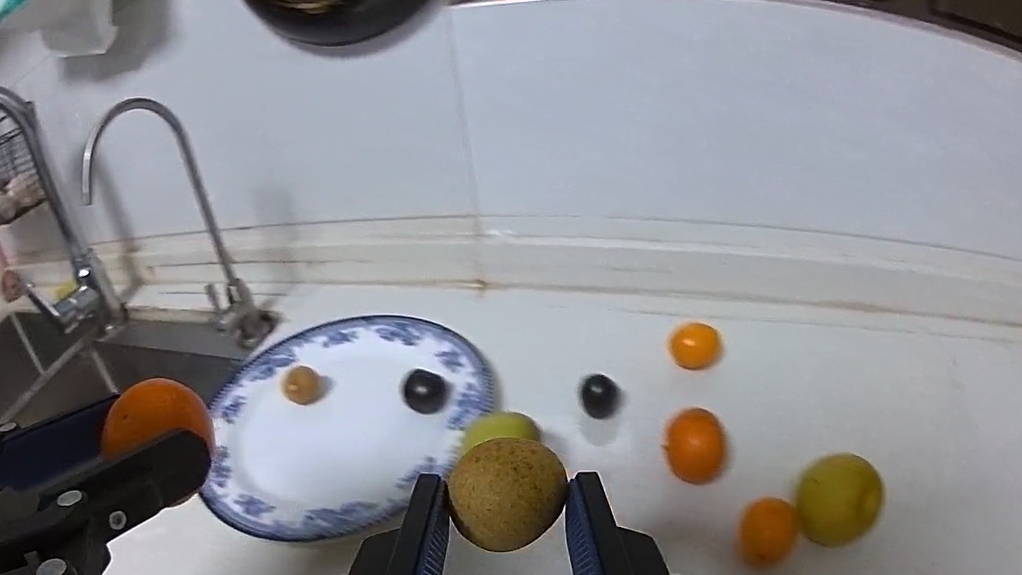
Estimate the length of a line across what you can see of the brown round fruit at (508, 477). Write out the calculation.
Real span: about 2.6 cm
Endpoints: (508, 437), (508, 552)
Span in pixels = 552 - 437 = 115 px
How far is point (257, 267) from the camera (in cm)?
54.8
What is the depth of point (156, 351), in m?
0.504
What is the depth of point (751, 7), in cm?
30.1
